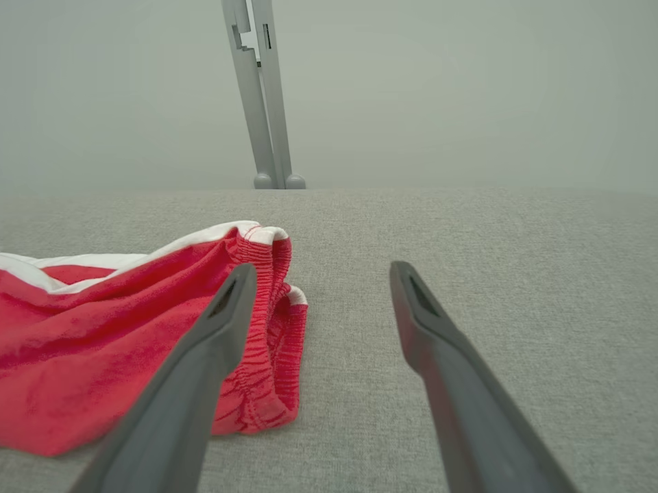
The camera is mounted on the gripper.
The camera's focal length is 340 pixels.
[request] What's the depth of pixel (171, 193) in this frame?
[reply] approx. 39.2 cm
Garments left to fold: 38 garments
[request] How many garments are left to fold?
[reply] 38 garments
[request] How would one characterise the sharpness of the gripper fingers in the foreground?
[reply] Somewhat blurred
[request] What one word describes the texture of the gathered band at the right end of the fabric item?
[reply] Ribbed
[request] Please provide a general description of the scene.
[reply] A red fabric item with white trim and a gathered, ribbed edge lies on a grey surface, partly cut off at the left. Two dark gripper fingers extend into view from the bottom. Behind the surface, slanted grey metal posts stand in front of a plain pale wall.
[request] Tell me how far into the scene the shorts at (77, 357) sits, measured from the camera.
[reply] approx. 18.1 cm
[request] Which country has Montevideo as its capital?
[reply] Uruguay
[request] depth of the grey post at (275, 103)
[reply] approx. 59.5 cm
